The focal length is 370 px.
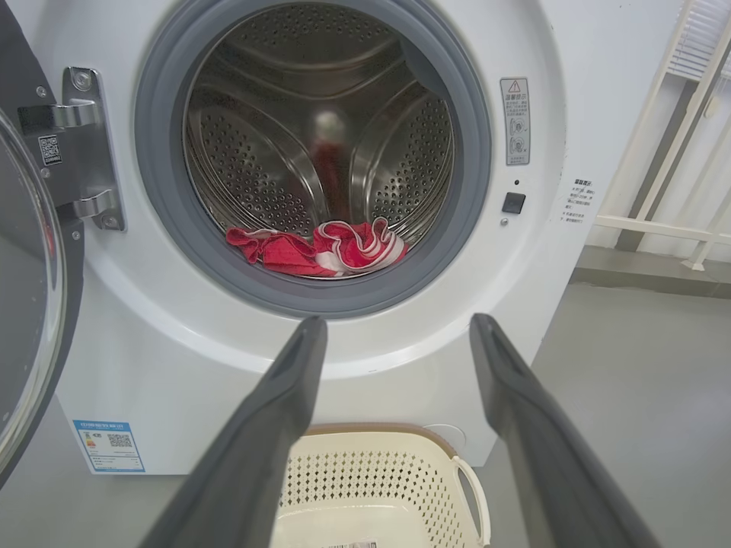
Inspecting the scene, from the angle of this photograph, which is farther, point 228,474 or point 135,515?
point 135,515

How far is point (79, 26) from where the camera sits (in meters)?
0.304

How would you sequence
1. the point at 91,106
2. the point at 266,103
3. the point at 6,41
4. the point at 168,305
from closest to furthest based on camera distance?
the point at 6,41 → the point at 91,106 → the point at 168,305 → the point at 266,103

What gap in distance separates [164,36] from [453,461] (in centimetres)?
55.5

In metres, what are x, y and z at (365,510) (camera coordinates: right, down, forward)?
(0.000, 0.348, 0.557)

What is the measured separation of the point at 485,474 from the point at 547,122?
22.51 inches

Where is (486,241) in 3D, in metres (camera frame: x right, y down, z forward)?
(0.140, -0.038, 0.427)

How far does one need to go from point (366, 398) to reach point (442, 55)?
0.411m

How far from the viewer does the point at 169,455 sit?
0.537m

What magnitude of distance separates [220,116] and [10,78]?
440 millimetres

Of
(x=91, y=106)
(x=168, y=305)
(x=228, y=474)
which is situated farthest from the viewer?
(x=168, y=305)

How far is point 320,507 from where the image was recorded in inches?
21.77

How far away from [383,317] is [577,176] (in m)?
0.272

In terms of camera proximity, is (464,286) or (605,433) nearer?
(464,286)

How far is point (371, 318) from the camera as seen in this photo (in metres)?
0.468

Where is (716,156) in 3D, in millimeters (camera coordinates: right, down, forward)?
(1292, -434, 1236)

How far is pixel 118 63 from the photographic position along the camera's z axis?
0.324m

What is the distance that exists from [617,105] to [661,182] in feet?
4.295

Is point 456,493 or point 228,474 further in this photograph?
point 456,493

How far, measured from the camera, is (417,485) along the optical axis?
21.40 inches

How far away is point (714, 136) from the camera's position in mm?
1221

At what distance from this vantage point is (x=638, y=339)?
42.52 inches

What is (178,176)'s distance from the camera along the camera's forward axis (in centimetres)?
39.0
